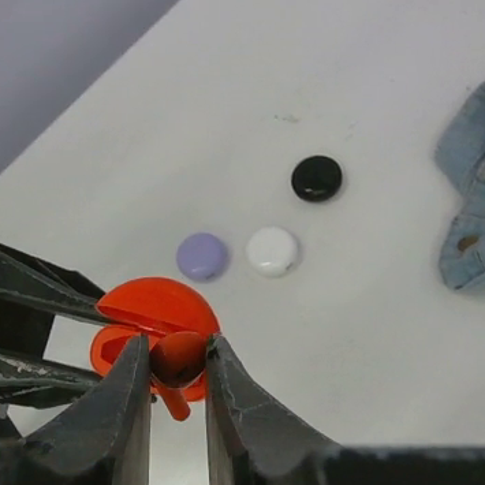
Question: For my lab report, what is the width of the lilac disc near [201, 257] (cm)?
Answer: 4.9

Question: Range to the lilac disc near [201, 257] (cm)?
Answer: 52.1

